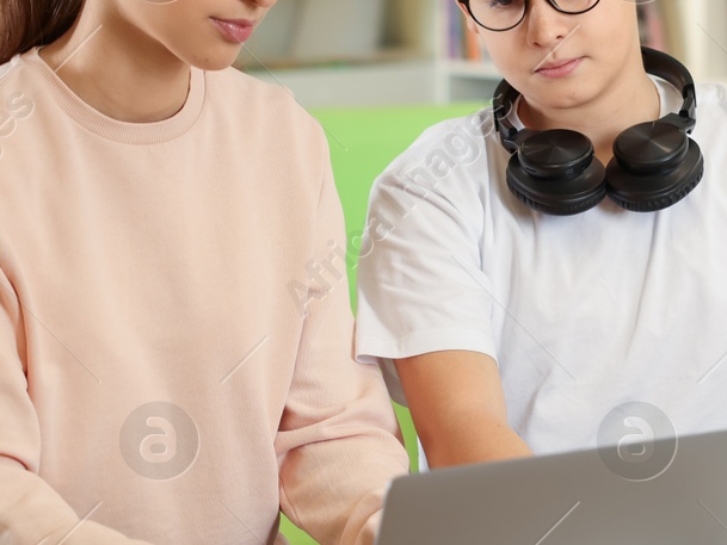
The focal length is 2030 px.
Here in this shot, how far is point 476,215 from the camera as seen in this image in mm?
1890

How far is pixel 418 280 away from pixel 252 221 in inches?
6.8

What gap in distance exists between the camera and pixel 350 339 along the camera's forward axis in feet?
6.01

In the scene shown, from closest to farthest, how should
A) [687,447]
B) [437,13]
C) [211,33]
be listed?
[687,447] → [211,33] → [437,13]

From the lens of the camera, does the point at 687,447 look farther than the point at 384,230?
No

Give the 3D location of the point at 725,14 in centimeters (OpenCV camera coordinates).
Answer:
(92, -65, 512)

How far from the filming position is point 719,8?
16.8 ft

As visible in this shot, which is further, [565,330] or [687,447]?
[565,330]

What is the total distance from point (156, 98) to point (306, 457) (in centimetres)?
33

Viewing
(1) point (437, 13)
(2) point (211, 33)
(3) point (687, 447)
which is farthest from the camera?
(1) point (437, 13)

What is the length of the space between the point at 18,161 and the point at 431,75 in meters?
3.99

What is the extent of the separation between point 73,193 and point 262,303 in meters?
0.19

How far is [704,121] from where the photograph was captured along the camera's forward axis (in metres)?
1.95

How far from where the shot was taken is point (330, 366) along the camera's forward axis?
180 centimetres

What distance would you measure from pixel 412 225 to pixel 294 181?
13 cm

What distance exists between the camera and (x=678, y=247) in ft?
6.20

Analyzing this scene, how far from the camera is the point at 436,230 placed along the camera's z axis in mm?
1859

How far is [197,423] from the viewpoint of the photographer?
1701 millimetres

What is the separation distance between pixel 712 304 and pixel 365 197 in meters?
1.07

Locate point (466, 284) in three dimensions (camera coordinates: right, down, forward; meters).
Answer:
(0.09, 0.01, 1.84)

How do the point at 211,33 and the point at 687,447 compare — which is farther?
the point at 211,33

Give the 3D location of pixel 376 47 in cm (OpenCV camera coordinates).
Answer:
(4, -62, 560)

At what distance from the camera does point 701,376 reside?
187 cm
